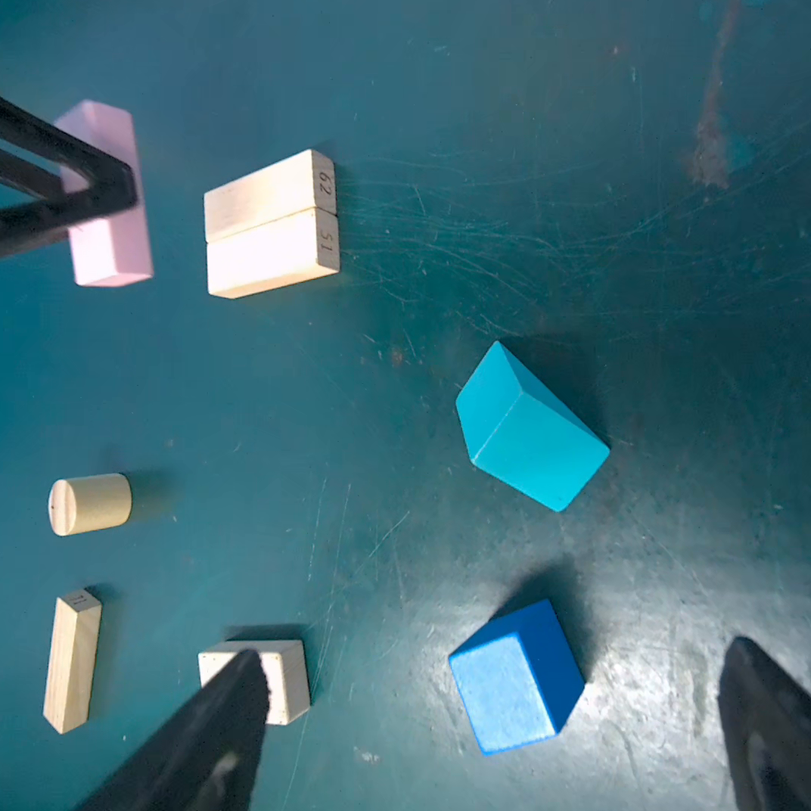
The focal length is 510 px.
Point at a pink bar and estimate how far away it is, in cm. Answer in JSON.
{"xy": [109, 240], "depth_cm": 18.6}
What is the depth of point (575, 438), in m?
0.17
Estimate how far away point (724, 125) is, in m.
0.16
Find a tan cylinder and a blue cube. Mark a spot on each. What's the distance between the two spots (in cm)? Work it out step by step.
Tan cylinder: pixel (89, 502), depth ~ 28.9 cm
Blue cube: pixel (517, 675), depth ~ 15.9 cm
Offset in the image plane ~ 23.5 cm
Depth offset = 28.9 - 15.9 = 13.0 cm
Straight-line distance = sqrt(offset in the image plane**2 + depth offset**2) = sqrt(23.5**2 + 13.0**2) = 26.9 cm
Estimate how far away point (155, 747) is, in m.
0.07
